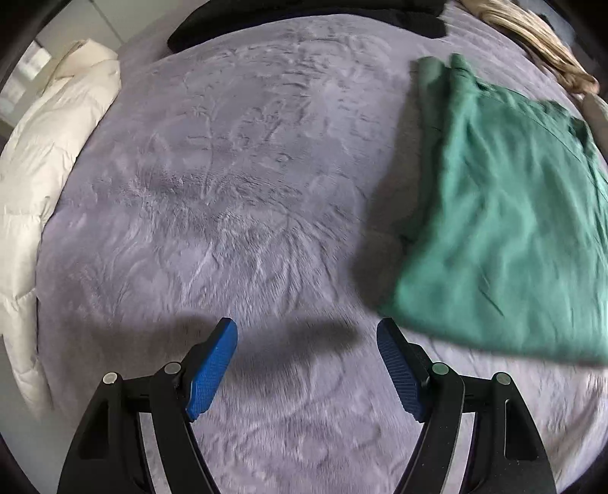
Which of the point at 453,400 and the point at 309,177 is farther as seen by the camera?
the point at 309,177

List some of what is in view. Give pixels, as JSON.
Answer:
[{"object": "green garment", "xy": [505, 227]}, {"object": "beige cloth", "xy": [532, 41]}, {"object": "lilac plush bedspread", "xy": [236, 198]}, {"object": "cream duvet", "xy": [41, 182]}, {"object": "black garment", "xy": [301, 6]}]

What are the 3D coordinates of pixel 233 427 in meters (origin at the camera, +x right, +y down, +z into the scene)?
(-0.050, 0.117, 0.125)

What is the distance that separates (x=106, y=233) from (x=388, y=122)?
268 millimetres

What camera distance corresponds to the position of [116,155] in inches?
6.92

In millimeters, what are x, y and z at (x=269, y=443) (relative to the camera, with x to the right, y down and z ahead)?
(-24, 126, 122)

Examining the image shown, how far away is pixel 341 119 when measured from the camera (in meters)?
0.17

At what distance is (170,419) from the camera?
1.87 inches

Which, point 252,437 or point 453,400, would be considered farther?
point 252,437

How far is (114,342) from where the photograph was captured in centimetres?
13.9

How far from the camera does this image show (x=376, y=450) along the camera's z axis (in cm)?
11.5

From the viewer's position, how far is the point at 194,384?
6.6 centimetres

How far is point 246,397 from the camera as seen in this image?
131 mm

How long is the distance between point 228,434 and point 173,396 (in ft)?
0.34

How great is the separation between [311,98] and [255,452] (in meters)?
0.28

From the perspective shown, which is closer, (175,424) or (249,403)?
(175,424)

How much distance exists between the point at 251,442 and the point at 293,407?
4.2 cm

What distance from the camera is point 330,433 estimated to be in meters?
0.12
